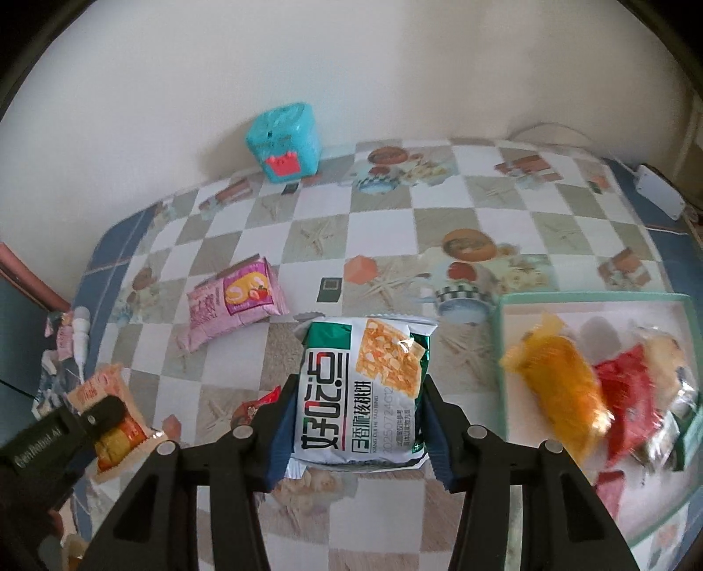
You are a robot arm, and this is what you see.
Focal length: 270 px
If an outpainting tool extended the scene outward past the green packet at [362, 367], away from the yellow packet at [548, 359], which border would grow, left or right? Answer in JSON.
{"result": "left"}

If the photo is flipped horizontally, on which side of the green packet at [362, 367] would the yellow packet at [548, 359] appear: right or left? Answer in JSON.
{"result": "left"}

